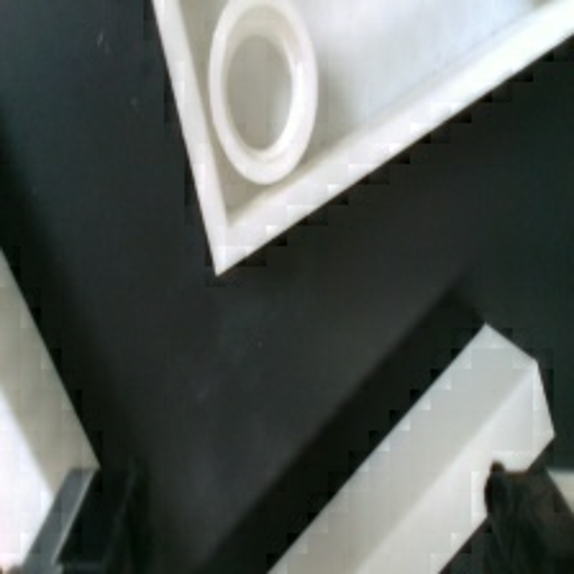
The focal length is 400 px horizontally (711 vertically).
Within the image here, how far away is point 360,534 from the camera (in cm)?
15.2

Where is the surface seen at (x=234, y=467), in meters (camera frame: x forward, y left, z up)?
(0.163, 0.023, -0.042)

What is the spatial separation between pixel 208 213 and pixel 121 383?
0.193ft

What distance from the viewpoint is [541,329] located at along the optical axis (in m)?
0.183

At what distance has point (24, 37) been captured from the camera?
13.2cm

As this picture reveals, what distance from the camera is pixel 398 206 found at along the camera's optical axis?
163mm

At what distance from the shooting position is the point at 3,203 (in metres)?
0.137

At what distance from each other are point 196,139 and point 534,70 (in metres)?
0.139

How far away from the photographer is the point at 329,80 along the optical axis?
0.493ft

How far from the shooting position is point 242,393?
0.524 feet

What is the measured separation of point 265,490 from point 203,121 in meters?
0.090

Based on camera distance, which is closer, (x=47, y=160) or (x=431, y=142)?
(x=47, y=160)

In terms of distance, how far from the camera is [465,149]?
0.165m

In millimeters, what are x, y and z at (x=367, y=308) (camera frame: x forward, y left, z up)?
(166, -31, -6)

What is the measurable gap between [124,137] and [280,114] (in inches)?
2.17

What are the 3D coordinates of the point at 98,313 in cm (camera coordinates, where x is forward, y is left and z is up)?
(14.7, 6.9, -0.6)

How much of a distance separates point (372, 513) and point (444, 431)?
33mm

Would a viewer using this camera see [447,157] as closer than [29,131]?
No

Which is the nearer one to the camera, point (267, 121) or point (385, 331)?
point (267, 121)

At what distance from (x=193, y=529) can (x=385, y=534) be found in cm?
7.5

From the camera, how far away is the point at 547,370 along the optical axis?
18.6cm
